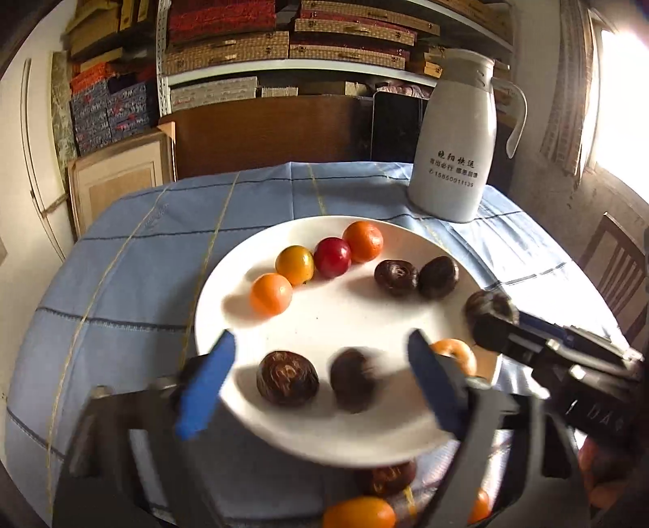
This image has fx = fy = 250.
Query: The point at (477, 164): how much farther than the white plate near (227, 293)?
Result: 10.2 centimeters
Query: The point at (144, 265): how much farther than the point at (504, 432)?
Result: 13.5 centimeters
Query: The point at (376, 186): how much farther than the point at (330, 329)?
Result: 25.0 centimeters
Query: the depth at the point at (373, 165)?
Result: 54.5 centimeters
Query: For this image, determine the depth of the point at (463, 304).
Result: 21.4 centimeters
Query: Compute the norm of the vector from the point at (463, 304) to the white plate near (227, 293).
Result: 22.2 centimeters
